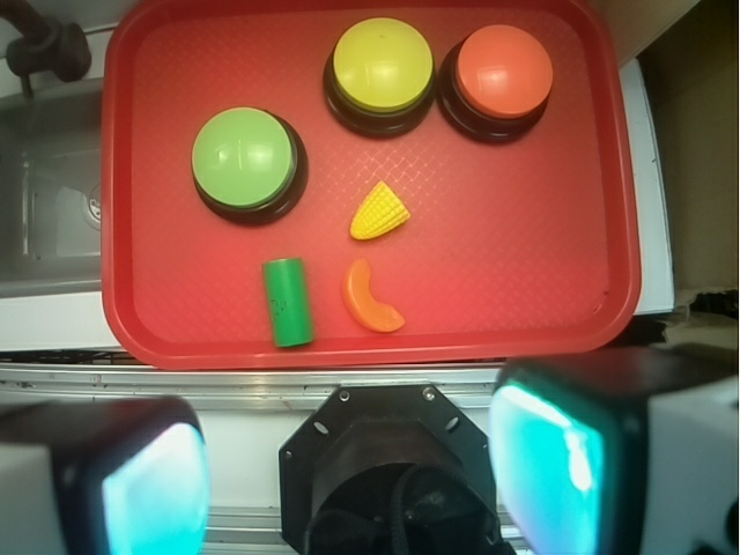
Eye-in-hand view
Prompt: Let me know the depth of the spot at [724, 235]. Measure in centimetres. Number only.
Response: 27.1

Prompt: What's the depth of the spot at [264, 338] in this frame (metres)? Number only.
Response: 0.286

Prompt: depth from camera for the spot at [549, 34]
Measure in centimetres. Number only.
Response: 30.2

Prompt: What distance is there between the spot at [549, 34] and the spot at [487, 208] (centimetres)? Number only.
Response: 16.4

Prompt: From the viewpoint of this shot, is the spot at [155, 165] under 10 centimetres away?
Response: No

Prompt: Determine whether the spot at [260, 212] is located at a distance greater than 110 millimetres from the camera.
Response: Yes

